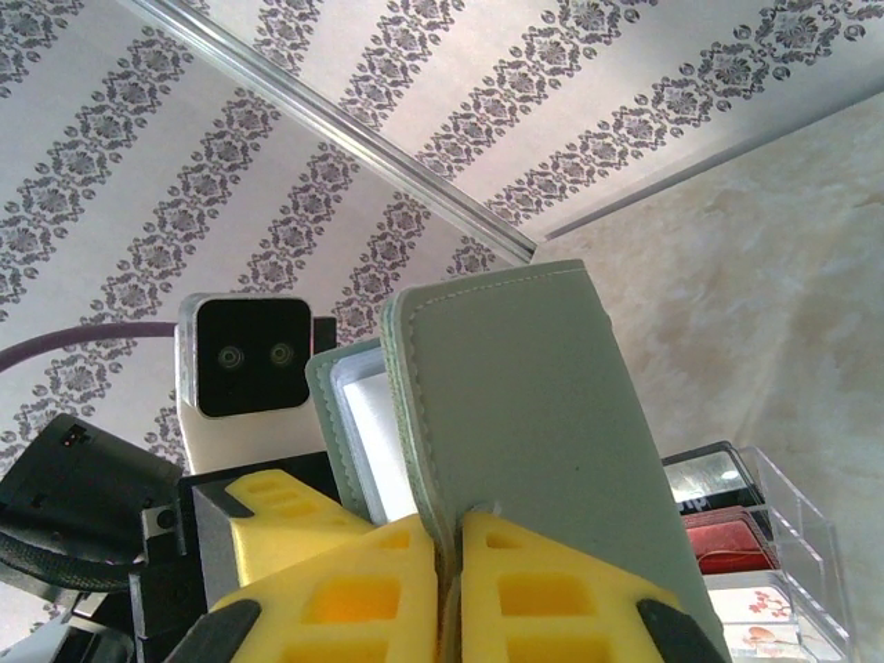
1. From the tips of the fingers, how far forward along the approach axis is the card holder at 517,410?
Something like 18mm.
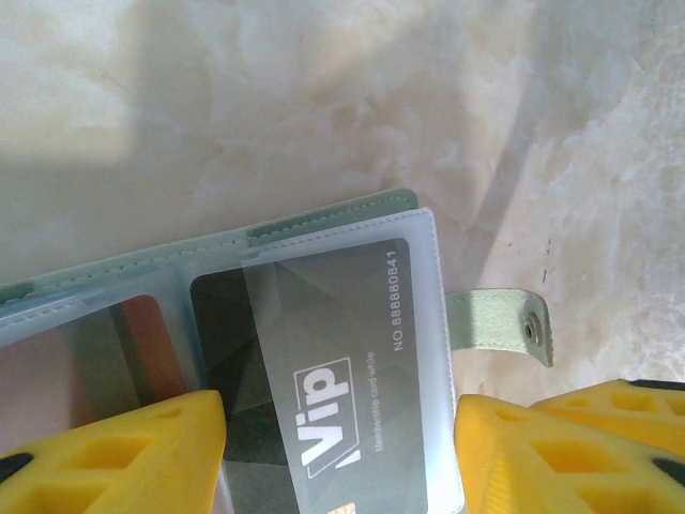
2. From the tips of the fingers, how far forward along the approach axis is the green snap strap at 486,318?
Something like 64mm.
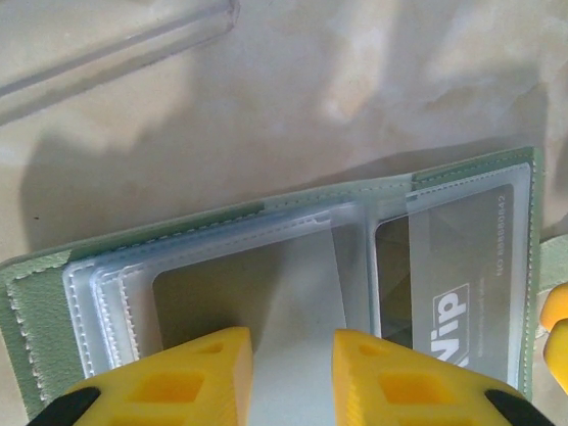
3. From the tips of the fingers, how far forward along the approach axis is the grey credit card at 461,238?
Something like 34mm.
